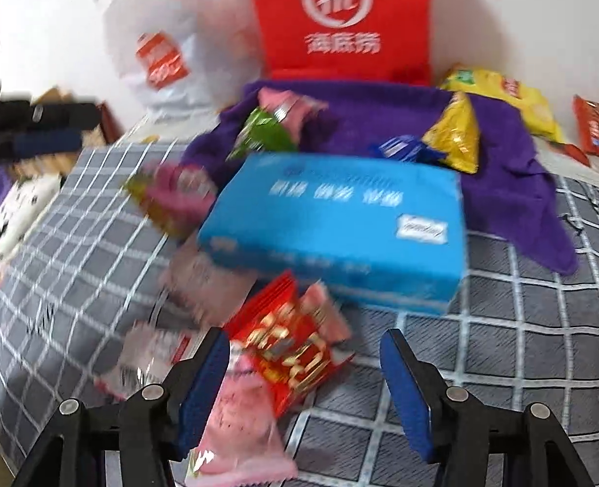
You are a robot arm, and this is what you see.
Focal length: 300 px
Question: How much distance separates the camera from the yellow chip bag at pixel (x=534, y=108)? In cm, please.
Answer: 28.5

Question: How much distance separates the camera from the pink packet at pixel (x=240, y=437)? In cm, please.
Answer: 12.6

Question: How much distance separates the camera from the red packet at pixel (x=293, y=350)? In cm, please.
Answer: 14.0

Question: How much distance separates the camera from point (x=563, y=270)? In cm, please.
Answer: 16.9

